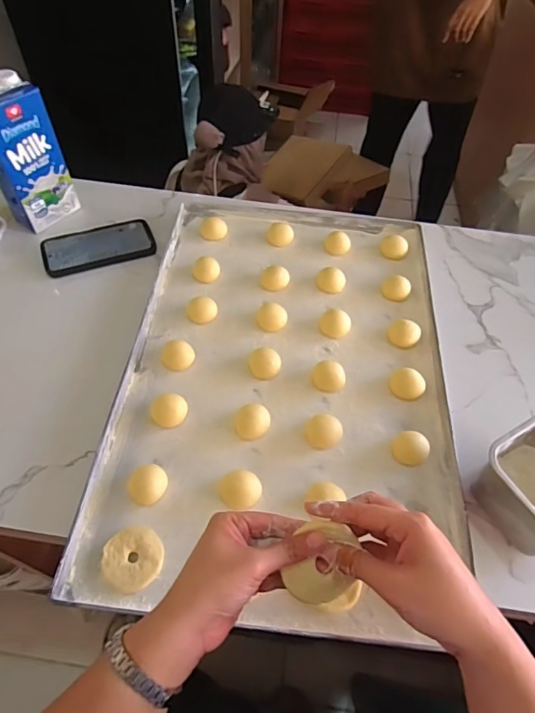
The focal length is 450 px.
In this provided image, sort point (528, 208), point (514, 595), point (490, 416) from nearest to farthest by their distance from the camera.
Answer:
point (514, 595), point (490, 416), point (528, 208)

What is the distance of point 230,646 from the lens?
1.06 metres

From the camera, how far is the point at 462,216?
6.340ft

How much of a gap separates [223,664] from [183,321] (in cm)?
87.9

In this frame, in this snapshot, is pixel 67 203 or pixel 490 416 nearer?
pixel 490 416

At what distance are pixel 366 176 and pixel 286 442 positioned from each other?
1252 mm

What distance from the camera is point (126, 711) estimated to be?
279mm

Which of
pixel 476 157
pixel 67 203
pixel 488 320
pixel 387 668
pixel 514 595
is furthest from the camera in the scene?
pixel 476 157

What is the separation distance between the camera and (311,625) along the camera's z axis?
430mm

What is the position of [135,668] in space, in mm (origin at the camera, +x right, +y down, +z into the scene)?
(-85, 201, 289)

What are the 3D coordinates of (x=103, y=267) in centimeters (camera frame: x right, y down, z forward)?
(-25.2, -13.6, 69.0)

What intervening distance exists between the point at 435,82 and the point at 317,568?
1.48 m

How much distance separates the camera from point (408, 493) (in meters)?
0.52

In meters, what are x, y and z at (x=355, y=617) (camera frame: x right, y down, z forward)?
(0.087, 0.258, 0.444)

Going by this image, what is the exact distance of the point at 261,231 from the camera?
0.74m

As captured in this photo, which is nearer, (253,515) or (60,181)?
(253,515)

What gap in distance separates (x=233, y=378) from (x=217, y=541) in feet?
0.90

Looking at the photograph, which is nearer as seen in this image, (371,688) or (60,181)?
(60,181)

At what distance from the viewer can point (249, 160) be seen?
1.17 meters

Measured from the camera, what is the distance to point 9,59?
5.382 feet

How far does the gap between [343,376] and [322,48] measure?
2401mm

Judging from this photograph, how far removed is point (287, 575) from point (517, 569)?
0.918ft

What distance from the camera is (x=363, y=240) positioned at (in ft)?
2.44
